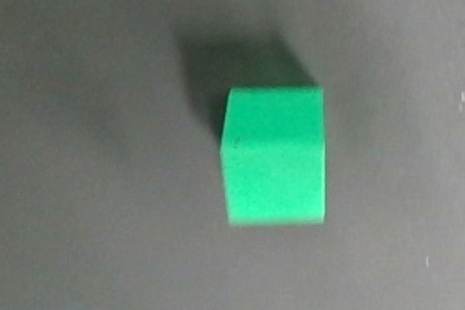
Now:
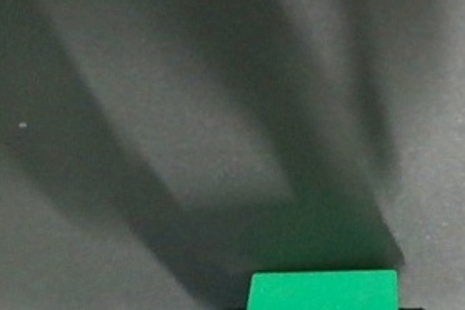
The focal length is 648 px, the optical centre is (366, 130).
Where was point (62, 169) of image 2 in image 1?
[150, 7]
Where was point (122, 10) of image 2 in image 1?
out of view
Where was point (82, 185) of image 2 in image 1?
[161, 19]
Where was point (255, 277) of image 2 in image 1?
[264, 90]
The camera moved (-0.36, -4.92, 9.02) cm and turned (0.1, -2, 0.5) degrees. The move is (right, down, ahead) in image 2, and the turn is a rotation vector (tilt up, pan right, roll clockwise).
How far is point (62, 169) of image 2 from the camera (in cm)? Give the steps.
Match in image 1: (150, 7)
Lens distortion: small
Corrected for the turn = (150, 7) rotated by (-0.1, 2, -0.5) degrees = (174, 11)
Parallax in y = 11 - 169 = -158 px
Pixels from centre = 11 - 130 = -119 px
Depth = (focal length * move down - pixels from centre * move ahead) / parallax = (648 * (-4.92) - (-119) * 9.02) / (-158) = (-3188.16 - (-1073.38)) / (-158) = -2114.78 / (-158) = 13.4 cm
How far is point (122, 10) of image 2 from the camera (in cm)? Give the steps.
Match in image 1: out of view, so can't triangulate
Estimated depth ≈ 11.3 cm
